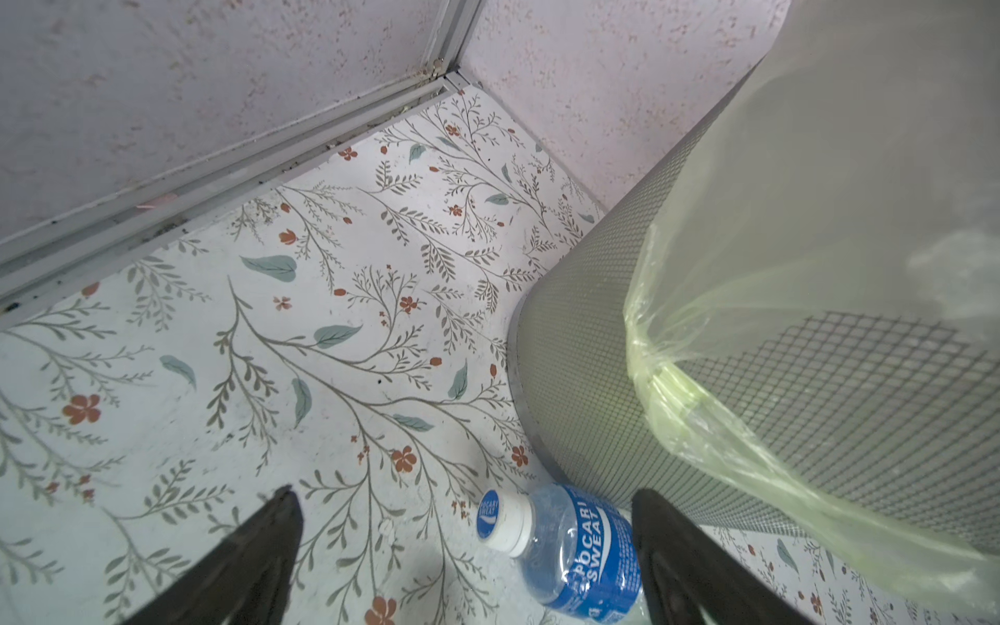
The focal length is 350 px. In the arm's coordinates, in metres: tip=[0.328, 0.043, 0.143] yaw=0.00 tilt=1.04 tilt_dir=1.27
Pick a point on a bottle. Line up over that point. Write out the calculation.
Bottle: pixel (564, 532)
Spot straight below the gripper: (369, 511)
Error right in the picture ≈ 0.097 m
Error up in the picture ≈ -0.010 m
Picture right, in the arm's axes = (cos(yaw), sin(yaw)) = (cos(0.00), sin(0.00)) = (1.000, 0.000)
Picture up, in the arm's axes = (-sin(yaw), cos(yaw)) = (0.000, 1.000)
Move = error right × picture right + error up × picture up = 0.097 × (1.000, 0.000) + (-0.010) × (0.000, 1.000) = (0.097, -0.010) m
Goal = tip + move = (0.328, 0.043) + (0.097, -0.010) = (0.425, 0.033) m
Distance to move = √(0.097² + (-0.010)²) = 0.098 m
Lined up already (within 0.02 m)? 0.098 ≥ 0.02, so no
